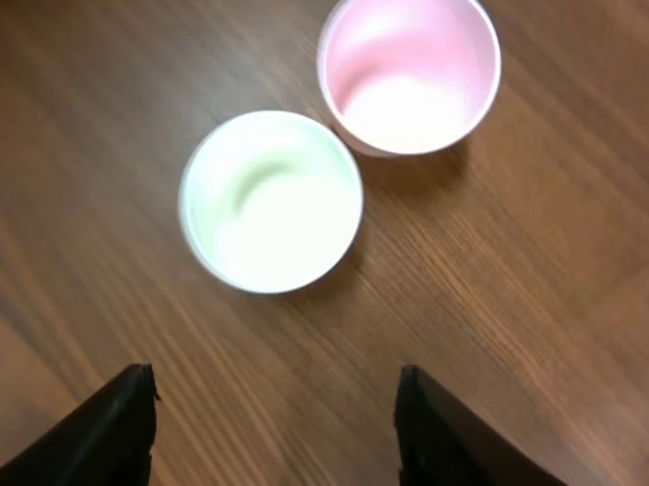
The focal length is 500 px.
Looking at this frame, how far are the fingertips from the white bowl seen at column 269, row 184? Give it in cm. No need to be exact.

roughly 20 cm

